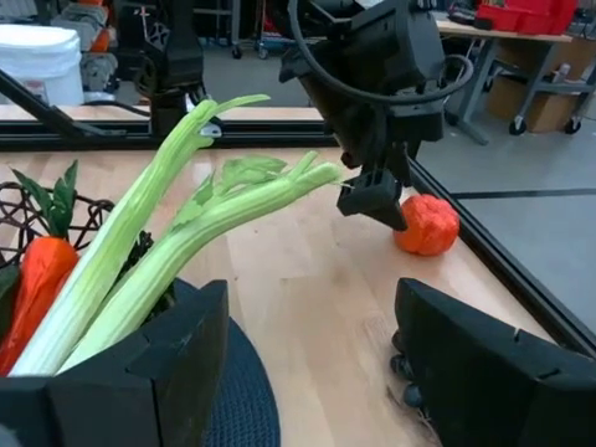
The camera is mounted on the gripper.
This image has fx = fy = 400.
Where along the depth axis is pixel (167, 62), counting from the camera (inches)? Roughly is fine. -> Around 21in
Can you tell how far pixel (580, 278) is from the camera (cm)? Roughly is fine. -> Around 181cm
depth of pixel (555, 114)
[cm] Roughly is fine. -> Around 312cm
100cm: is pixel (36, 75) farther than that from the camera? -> Yes
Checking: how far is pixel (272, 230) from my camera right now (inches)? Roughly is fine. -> Around 19in
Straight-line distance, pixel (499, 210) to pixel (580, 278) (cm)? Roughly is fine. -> Around 51cm
